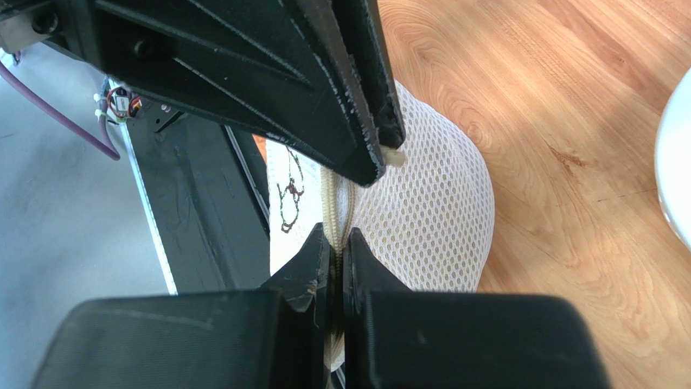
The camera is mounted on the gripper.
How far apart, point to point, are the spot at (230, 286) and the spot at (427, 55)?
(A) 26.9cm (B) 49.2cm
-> A
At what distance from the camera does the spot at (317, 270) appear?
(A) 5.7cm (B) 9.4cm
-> B
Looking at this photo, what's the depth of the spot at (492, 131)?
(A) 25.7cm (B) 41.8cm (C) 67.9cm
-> A
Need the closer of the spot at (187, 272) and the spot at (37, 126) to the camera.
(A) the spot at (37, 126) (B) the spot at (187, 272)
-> B
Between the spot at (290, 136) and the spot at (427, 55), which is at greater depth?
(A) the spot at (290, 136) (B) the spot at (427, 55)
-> B
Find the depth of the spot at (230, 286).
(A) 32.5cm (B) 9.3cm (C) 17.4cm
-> A
